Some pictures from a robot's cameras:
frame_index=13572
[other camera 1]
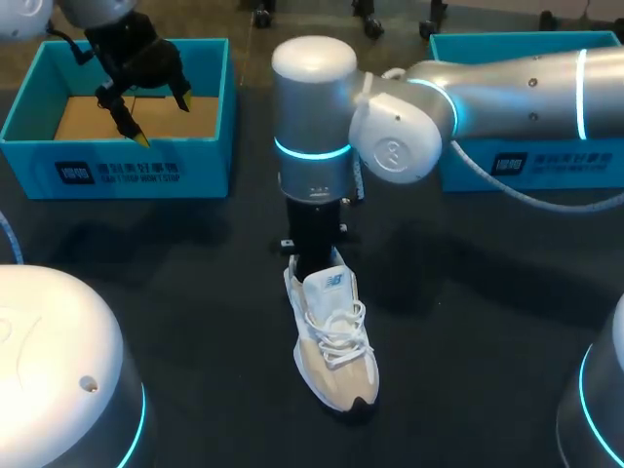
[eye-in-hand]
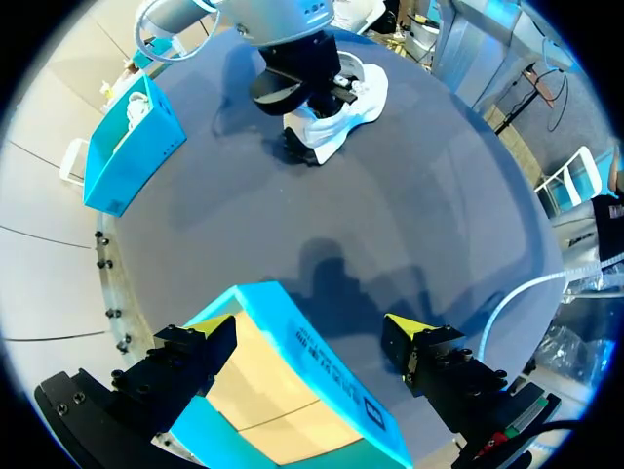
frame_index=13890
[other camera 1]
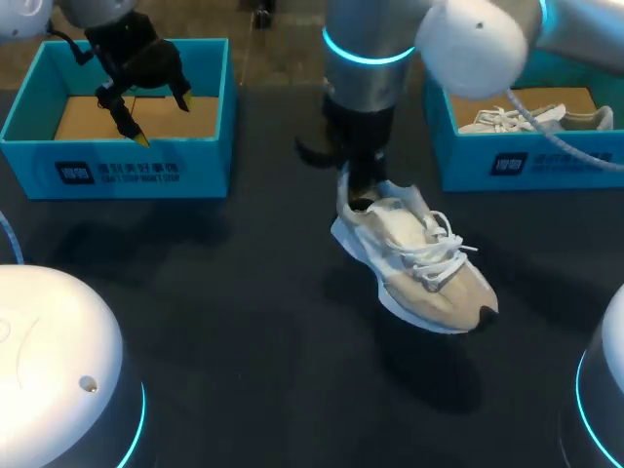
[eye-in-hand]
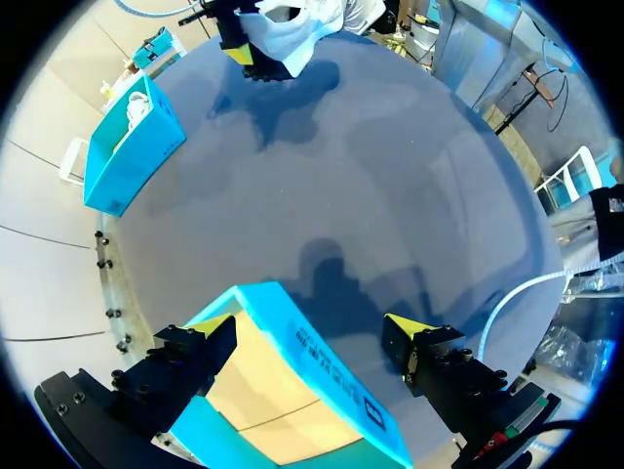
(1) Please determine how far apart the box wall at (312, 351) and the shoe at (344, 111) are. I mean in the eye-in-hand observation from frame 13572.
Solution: 35.4 centimetres
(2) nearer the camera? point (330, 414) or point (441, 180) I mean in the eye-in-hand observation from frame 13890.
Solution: point (330, 414)
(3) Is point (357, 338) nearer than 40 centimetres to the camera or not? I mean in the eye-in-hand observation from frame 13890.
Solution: yes
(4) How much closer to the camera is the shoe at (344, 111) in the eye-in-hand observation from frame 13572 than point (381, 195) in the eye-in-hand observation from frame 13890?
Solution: 4.7 centimetres
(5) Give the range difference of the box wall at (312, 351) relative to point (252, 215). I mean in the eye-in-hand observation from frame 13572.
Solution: -12.2 centimetres
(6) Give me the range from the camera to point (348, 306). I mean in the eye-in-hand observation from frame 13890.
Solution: 30.9 centimetres
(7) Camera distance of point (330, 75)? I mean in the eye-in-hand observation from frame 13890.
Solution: 38.9 centimetres
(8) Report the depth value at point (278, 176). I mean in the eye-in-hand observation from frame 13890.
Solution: 35.5 centimetres
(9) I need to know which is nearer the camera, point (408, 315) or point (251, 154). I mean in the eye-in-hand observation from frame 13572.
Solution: point (408, 315)
